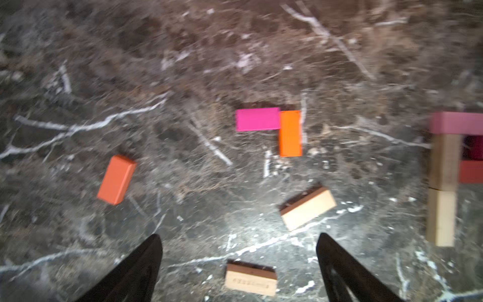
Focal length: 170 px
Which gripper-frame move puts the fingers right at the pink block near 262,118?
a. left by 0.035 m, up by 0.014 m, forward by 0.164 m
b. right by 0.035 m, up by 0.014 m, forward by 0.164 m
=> b.
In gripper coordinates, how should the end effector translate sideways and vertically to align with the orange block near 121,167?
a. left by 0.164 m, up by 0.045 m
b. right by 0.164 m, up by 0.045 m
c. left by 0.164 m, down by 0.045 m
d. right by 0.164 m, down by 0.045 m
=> c.
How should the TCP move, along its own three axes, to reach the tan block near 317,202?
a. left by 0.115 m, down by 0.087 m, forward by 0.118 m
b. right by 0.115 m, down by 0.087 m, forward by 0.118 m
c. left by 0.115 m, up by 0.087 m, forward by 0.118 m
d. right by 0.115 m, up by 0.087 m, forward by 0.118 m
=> b.
